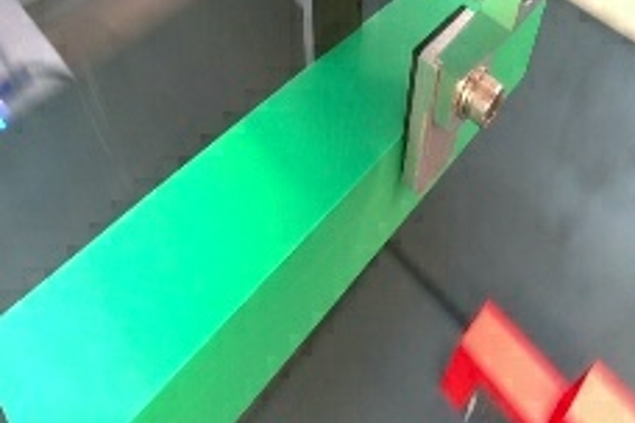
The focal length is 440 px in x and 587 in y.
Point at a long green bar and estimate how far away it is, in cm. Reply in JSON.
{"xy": [123, 371], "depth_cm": 10.2}
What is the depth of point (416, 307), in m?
0.371
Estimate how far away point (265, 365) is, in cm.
14.0
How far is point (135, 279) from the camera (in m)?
0.114
